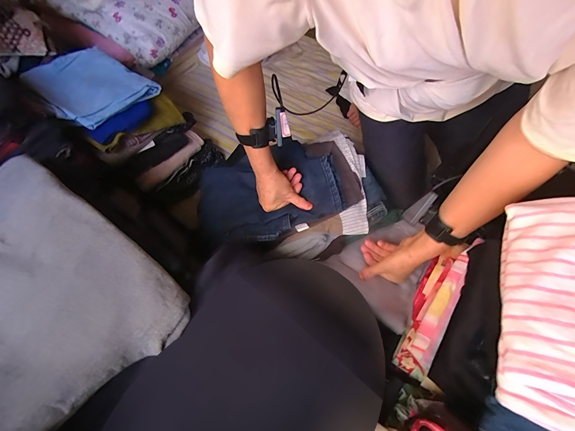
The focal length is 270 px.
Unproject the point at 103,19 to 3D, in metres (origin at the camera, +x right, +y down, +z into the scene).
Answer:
(-0.563, -0.598, 0.829)

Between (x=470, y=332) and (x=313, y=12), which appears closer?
(x=313, y=12)

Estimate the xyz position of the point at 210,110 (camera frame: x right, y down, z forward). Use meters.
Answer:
(-0.354, -0.482, 1.244)

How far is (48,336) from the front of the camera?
333mm

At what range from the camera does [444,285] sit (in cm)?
48.3

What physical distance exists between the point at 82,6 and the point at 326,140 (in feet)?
2.69

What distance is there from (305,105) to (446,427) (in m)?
0.98

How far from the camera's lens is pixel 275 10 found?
0.26 m

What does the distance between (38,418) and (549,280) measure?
546 millimetres

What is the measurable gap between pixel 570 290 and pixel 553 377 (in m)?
0.08

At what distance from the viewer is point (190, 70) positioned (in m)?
1.11

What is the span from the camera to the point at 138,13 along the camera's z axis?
0.89 m

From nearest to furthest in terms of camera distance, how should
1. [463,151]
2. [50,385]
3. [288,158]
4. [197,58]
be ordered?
1. [50,385]
2. [288,158]
3. [463,151]
4. [197,58]

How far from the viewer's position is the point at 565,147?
0.31m

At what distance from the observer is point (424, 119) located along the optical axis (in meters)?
0.59

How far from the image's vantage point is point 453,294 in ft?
1.53

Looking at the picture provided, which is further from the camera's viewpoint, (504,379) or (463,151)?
(463,151)

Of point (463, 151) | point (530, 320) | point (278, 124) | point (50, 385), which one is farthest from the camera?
point (463, 151)

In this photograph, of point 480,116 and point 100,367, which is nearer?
point 100,367

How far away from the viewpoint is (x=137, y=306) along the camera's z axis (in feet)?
1.21

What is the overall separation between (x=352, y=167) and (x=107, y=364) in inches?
21.84

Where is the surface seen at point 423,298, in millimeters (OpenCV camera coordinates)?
(251, 153, 503)

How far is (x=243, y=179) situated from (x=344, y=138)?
261 millimetres
